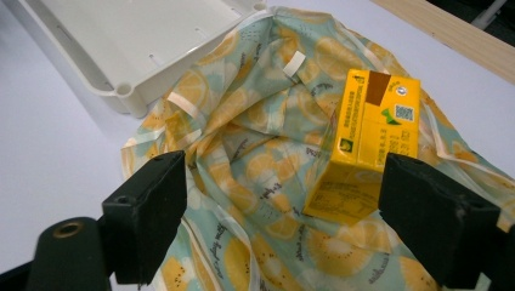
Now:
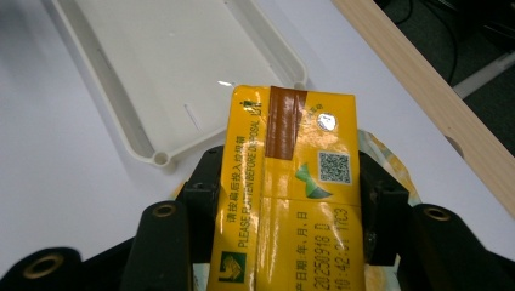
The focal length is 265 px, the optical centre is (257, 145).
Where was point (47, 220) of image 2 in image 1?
[14, 184]
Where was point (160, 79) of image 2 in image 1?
[123, 39]
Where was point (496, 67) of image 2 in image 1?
[478, 25]
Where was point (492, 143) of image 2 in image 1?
[484, 38]
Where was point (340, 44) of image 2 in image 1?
out of view
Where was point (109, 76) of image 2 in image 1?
[71, 44]
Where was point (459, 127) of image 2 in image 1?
[444, 30]
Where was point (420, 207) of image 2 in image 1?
on the gripper
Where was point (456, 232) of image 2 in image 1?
on the gripper
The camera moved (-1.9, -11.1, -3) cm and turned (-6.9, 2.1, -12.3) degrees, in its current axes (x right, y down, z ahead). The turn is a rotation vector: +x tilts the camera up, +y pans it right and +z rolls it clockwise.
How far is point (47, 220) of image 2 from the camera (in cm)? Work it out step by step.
In image 1: (14, 184)
Lens distortion: small
Corrected for the turn = (14, 184) rotated by (6.9, -2.1, 12.3) degrees = (-4, 97)
Disparity in y = 97 - 220 = -123 px
Pixels from centre = 97 - 145 = -48 px
Depth = (focal length * move down - pixels from centre * move ahead) / disparity = (265 * (-11.1) - (-48) * (-3)) / (-123) = (-2941.5 - 144) / (-123) = -3085.5 / (-123) = 25.1 cm
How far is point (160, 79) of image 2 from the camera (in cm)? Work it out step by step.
In image 1: (123, 39)
Lens distortion: small
Corrected for the turn = (123, 39) rotated by (6.9, -2.1, 12.3) degrees = (133, -33)
Disparity in y = -33 - 79 = -112 px
Pixels from centre = -33 - 145 = -178 px
Depth = (focal length * move down - pixels from centre * move ahead) / disparity = (265 * (-11.1) - (-178) * (-3)) / (-112) = (-2941.5 - 534) / (-112) = -3475.5 / (-112) = 31.0 cm
